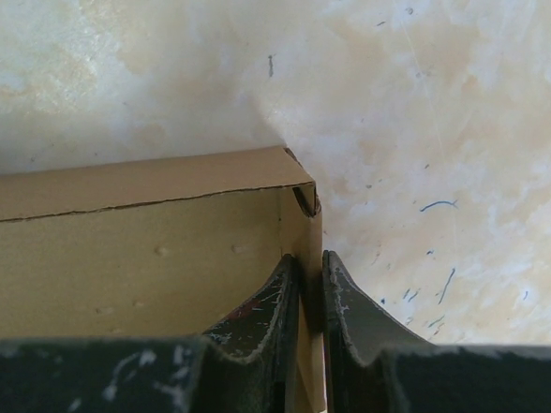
- which nearer the spot at (156,41) vs the spot at (6,319): the spot at (156,41)
- the spot at (357,145) depth beyond the spot at (326,13): 2.6 cm
- the spot at (422,94) distance to camera: 16.0 cm
- est. distance the spot at (326,13) to the spot at (6,319): 16.2 cm
- the spot at (84,119) camera distance: 13.9 cm
